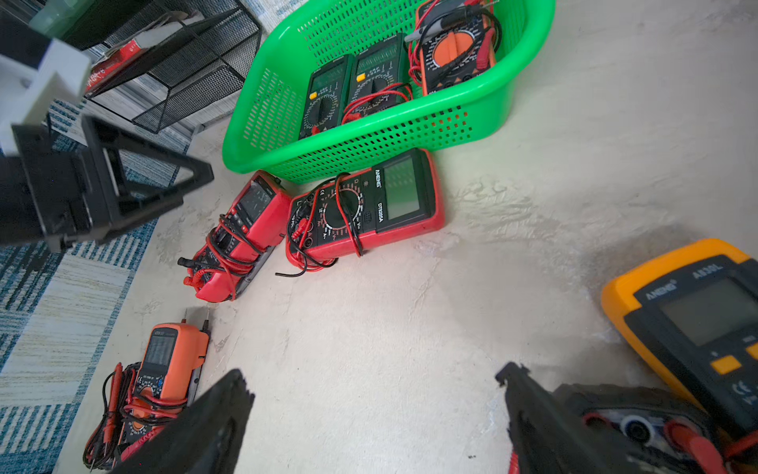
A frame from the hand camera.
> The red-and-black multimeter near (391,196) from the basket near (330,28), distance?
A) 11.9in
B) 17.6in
A
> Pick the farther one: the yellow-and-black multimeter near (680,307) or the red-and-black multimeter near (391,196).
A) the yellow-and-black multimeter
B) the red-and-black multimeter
B
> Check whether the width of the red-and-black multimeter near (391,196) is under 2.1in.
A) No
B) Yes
A
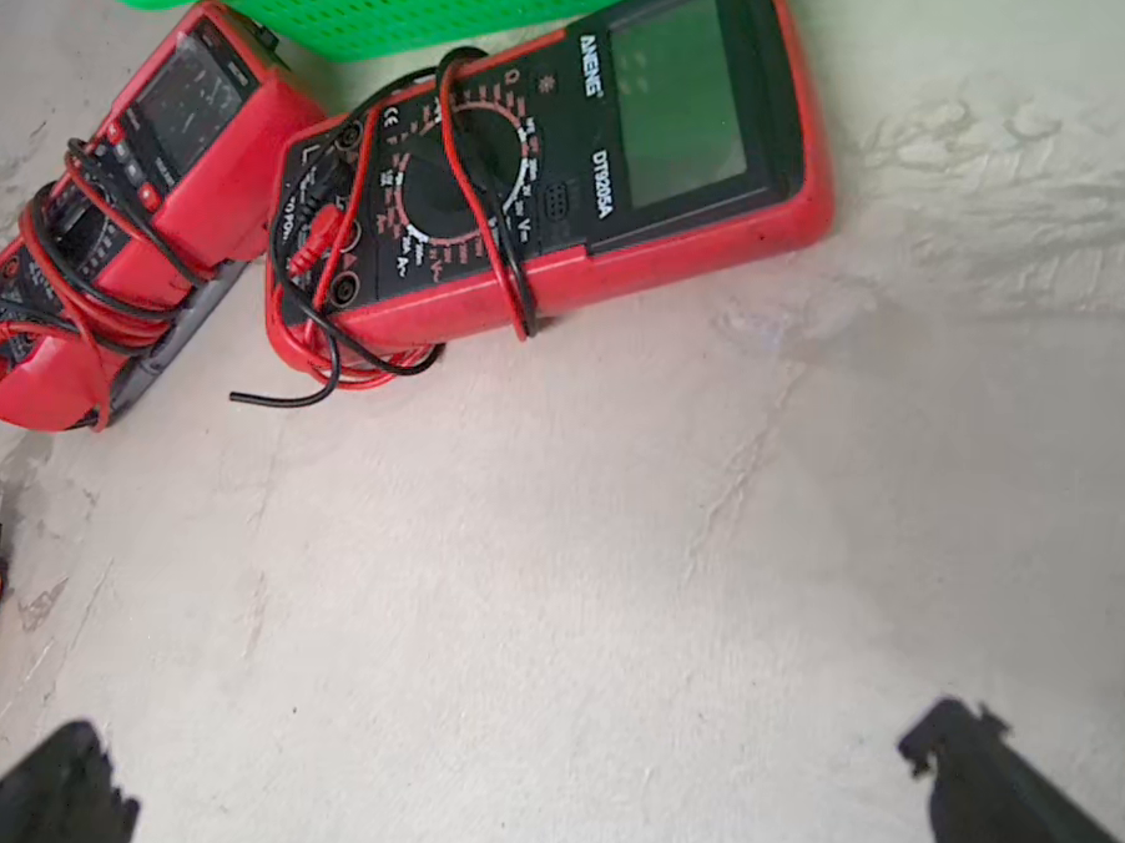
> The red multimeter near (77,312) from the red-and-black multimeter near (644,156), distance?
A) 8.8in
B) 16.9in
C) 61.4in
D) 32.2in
A
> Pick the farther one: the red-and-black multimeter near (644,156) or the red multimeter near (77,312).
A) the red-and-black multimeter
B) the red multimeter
B
